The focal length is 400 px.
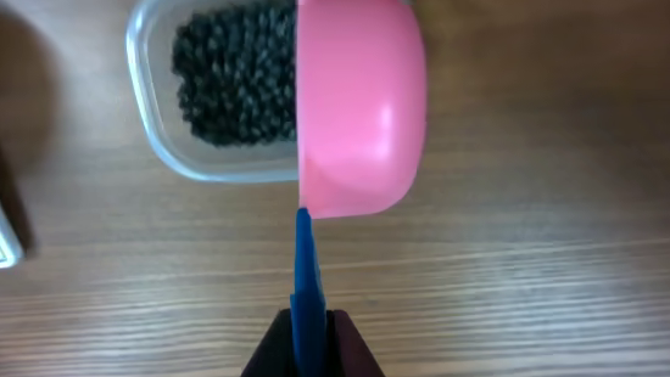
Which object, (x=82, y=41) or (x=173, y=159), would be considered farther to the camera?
(x=82, y=41)

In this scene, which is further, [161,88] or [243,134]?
[243,134]

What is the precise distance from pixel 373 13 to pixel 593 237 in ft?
0.920

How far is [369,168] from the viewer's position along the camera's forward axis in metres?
0.159

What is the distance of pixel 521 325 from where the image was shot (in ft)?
1.153

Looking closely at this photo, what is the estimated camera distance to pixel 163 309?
1.156 ft

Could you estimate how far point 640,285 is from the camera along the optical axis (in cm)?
33.8

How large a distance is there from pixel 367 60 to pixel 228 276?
9.87 inches

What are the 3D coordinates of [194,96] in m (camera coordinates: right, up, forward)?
(-0.093, 0.061, 0.257)

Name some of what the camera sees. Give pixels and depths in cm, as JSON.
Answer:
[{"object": "tub", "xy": [149, 76], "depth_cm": 22.6}, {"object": "pink scoop", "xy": [363, 100], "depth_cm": 15.3}]

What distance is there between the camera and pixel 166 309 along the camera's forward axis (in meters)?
0.352

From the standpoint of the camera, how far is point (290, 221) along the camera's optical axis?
0.324 metres

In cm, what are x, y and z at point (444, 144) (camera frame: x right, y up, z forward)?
(8.2, 3.4, 30.3)

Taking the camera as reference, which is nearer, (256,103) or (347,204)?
(347,204)

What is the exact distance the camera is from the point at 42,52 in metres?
0.285

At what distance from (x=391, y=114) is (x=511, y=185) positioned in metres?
0.196

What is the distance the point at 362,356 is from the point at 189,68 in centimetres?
23.3

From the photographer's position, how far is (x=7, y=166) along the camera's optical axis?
311mm
